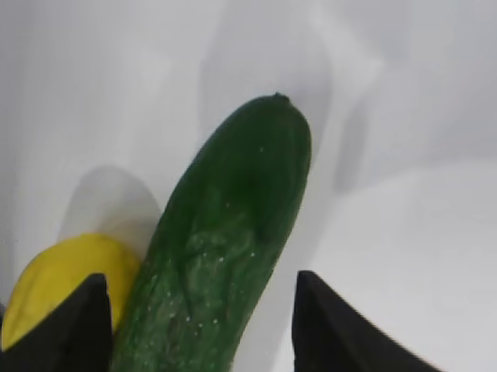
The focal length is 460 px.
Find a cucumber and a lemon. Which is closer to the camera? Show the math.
Cucumber: at (219, 272), depth: about 15.2 cm
Lemon: at (55, 275), depth: about 18.4 cm
Compare the depths: 15.2 < 18.4
Closer: cucumber
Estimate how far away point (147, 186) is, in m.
0.202
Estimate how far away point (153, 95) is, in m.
0.192
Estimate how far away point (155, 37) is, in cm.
18.6
